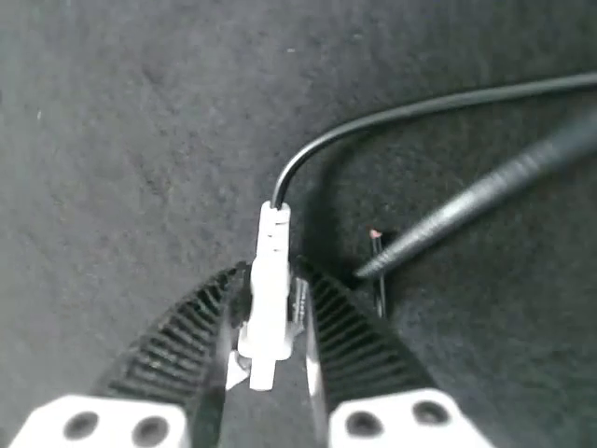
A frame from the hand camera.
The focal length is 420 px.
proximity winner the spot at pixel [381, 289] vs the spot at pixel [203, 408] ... The spot at pixel [203, 408]
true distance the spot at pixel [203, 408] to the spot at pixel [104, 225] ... 96 mm
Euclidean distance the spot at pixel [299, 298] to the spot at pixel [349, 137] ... 46 mm
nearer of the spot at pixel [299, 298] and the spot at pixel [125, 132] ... The spot at pixel [299, 298]
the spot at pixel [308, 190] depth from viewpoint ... 119 mm
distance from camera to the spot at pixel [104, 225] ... 157 mm
